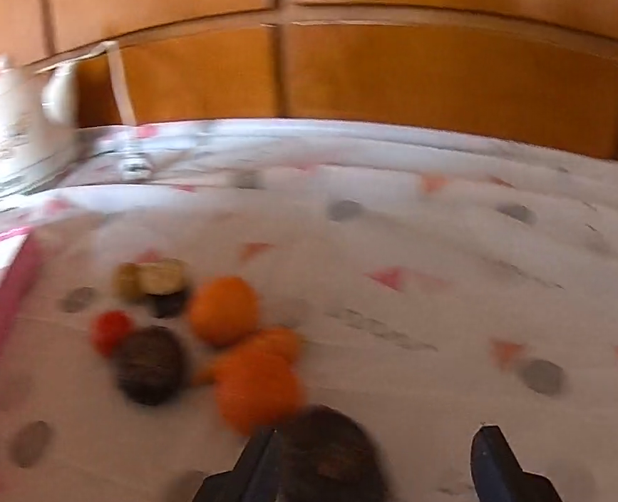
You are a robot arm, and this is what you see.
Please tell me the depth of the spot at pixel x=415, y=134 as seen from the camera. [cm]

44.4 centimetres.

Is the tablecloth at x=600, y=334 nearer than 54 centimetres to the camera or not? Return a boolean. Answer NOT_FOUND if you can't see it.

True

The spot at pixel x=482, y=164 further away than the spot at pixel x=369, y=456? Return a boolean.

True

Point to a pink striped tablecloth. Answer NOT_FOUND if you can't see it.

NOT_FOUND

